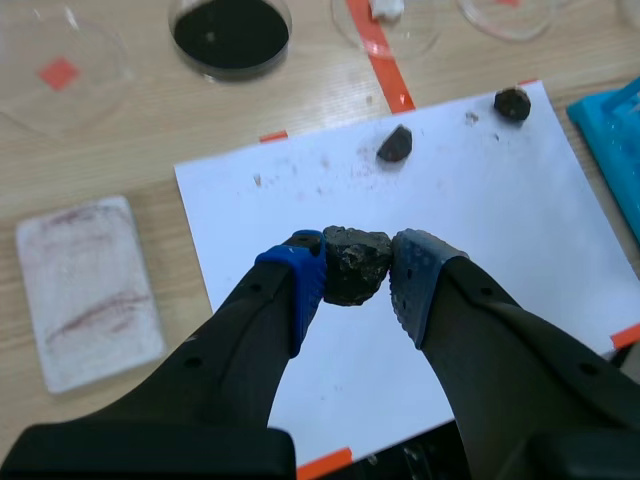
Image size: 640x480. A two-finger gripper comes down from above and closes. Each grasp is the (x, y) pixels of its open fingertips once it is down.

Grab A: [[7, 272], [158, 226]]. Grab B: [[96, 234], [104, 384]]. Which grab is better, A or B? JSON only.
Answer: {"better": "A", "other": "finger_hits_object"}

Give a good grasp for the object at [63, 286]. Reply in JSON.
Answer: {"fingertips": [[16, 314], [169, 267]]}

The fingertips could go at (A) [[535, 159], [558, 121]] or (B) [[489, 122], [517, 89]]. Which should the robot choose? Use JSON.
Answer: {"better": "B", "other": "misses"}

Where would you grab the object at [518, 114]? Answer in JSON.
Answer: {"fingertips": [[482, 128], [539, 103]]}

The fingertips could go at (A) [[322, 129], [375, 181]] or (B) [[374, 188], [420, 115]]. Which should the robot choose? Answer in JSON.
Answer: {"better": "B", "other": "misses"}

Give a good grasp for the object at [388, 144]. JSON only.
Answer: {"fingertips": [[376, 130], [415, 169]]}

